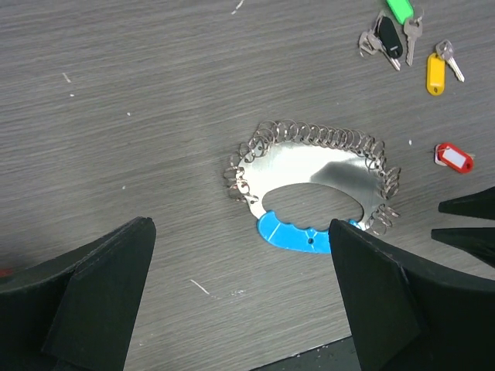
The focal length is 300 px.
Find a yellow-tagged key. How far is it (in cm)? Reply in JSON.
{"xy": [435, 73], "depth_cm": 34.1}
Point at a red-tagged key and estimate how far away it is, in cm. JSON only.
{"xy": [456, 158], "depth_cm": 34.4}
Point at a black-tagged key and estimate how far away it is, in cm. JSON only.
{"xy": [387, 34], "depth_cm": 33.1}
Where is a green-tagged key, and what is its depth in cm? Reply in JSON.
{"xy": [403, 11], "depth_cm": 33.2}
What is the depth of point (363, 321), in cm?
10.8
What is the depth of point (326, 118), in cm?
32.5
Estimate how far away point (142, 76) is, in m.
0.299
